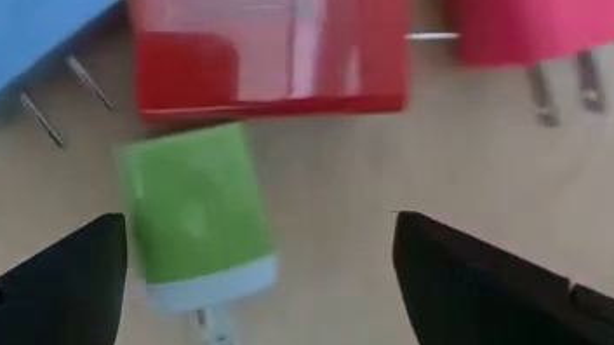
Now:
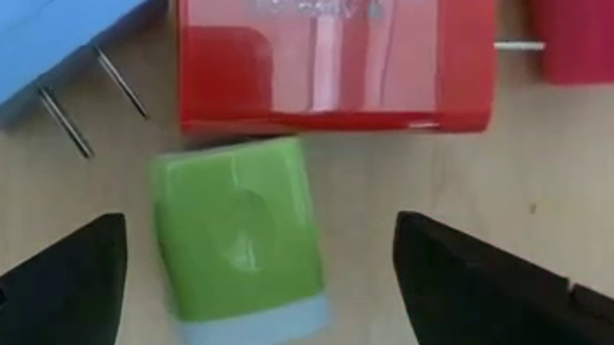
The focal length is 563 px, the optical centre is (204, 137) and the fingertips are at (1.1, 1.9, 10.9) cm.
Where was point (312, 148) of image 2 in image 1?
[254, 132]
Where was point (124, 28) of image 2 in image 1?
[88, 33]
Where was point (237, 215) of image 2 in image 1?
[193, 190]
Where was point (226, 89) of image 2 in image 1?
[181, 84]
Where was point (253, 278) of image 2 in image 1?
[210, 243]
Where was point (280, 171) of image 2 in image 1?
[230, 152]
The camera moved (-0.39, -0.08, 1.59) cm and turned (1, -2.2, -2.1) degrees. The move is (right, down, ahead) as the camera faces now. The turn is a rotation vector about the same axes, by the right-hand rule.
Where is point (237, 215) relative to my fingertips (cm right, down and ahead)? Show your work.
Match in image 1: (193, 190)
Lens distortion: small
Corrected for the turn = (193, 190) rotated by (-1, 2.2, 2.1) degrees = (212, 200)
Shift in x = 212 - 237 = -25 px
Pixels from centre = 212 - 204 = 8 px
Depth = (focal length * move right - pixels from centre * move ahead) / shift = (563 * (-0.39) - 8 * 1.59) / (-25) = (-219.57 - 12.72) / (-25) = -232.29 / (-25) = 9.3 cm
Right of the camera = (x - centre x) * depth / focal length = (237 - 204) * 9.3 / 563 = 0.5 cm
Down from the camera = (y - centre y) * depth / focal length = (215 - 137) * 9.3 / 563 = 1.3 cm
From the fingertips = (right, down, depth) - fingertips = (0.5, 1.3, 9.3) - (1.1, 1.9, 10.9) = (-0.6, -0.6, -1.6) cm
Between the fingers? maybe
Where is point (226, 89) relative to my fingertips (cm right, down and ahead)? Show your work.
Match in image 1: (181, 84)
Lens distortion: small
Corrected for the turn = (181, 84) rotated by (-1, 2.2, 2.1) degrees = (204, 94)
Shift in x = 204 - 226 = -22 px
Pixels from centre = 204 - 204 = 0 px
Depth = (focal length * move right - pixels from centre * move ahead) / shift = (563 * (-0.39) - 0 * 1.59) / (-22) = (-219.57 - 0) / (-22) = -219.57 / (-22) = 10.0 cm
Right of the camera = (x - centre x) * depth / focal length = (226 - 204) * 10.0 / 563 = 0.4 cm
Down from the camera = (y - centre y) * depth / focal length = (89 - 137) * 10.0 / 563 = -0.9 cm
From the fingertips = (right, down, depth) - fingertips = (0.4, -0.9, 10.0) - (1.1, 1.9, 10.9) = (-0.7, -2.8, -0.9) cm
Between the fingers? no
